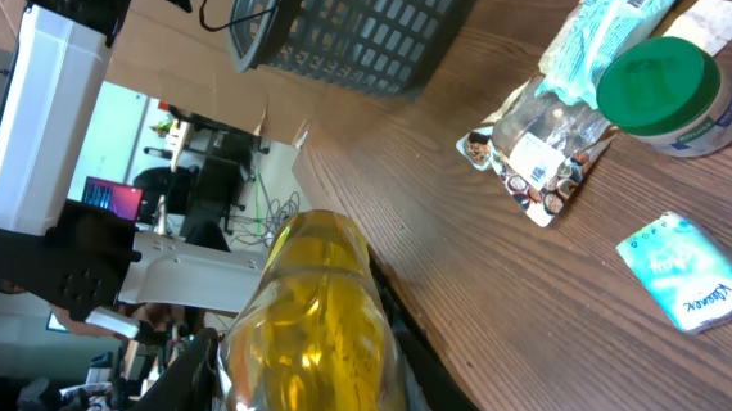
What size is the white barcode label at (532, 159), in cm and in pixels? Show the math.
True size ≈ 4.9 cm
Edge pixels: (513, 148), (555, 174)
Size in the image = √((555 − 513)² + (174 − 148)²) = 49 px
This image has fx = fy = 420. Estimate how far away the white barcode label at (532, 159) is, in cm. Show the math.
Depth = focal length × true size ÷ size in the image = 420 × 4.9 ÷ 49 = 42.0 cm
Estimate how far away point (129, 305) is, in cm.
41.5
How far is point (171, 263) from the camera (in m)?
0.421
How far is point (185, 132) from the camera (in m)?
3.842
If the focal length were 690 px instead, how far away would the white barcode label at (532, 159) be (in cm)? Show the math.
Depth = focal length × true size ÷ size in the image = 690 × 4.9 ÷ 49 = 69.0 cm
